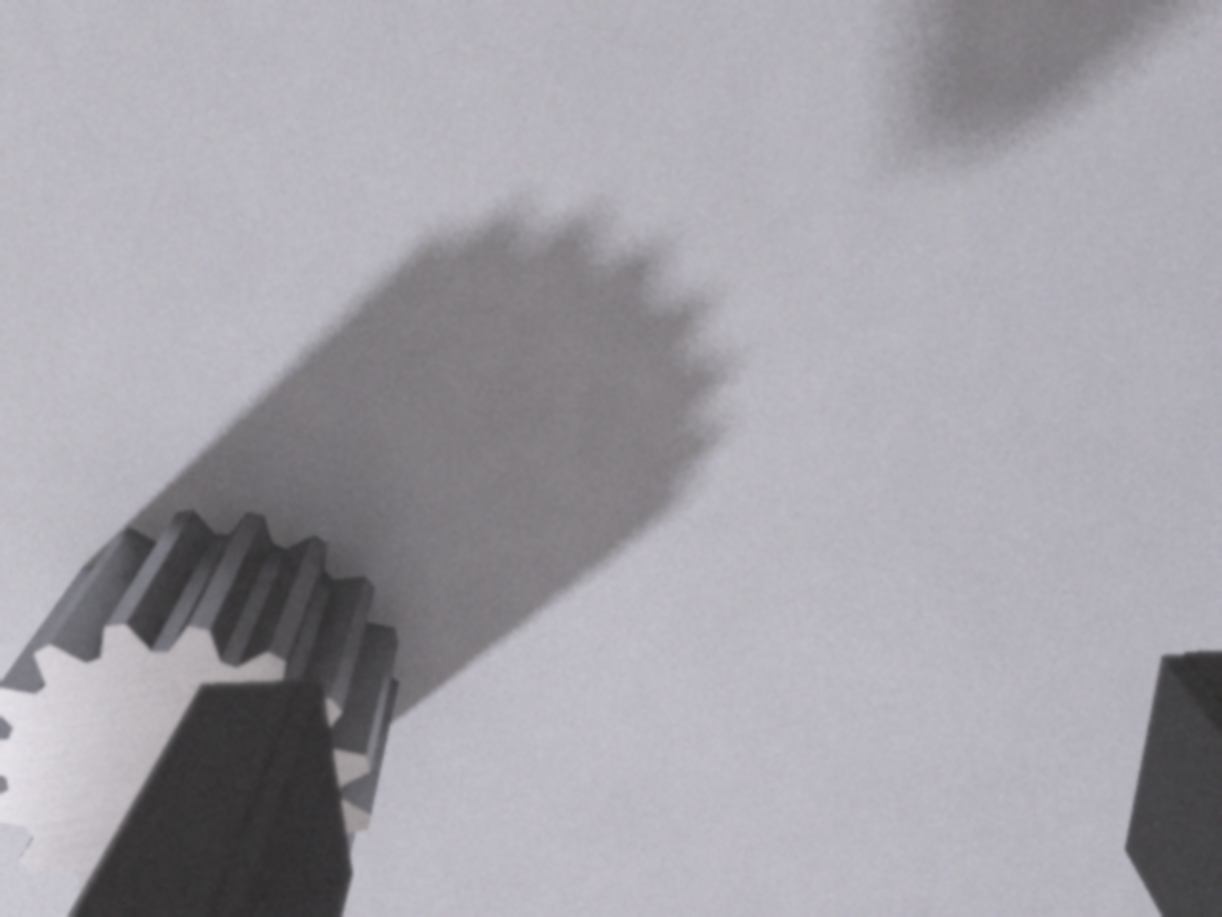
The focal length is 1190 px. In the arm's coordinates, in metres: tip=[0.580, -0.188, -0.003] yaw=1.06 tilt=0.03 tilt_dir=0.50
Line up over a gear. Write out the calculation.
Gear: pixel (155, 661)
Going straight down, the gripper lands at: (695, 542)
Offset right in the image ≈ -0.057 m
Offset up in the image ≈ 0.003 m
Image right, in the arm's axes = (cos(yaw), sin(yaw)) = (cos(1.06), sin(1.06)) = (0.489, 0.872)
Image up, in the arm's axes = (-sin(yaw), cos(yaw)) = (-0.872, 0.489)
Move = offset right * image right + offset up * image up = -0.057 * (0.489, 0.872) + 0.003 * (-0.872, 0.489) = (-0.030, -0.048) m
Goal = tip + move = (0.580, -0.188) + (-0.030, -0.048) = (0.550, -0.236) m
Length of the move = sqrt((-0.030)^2 + (-0.048)^2) = 0.057 m
Already lined up (within 0.02 m)? 0.057 >= 0.02, so no
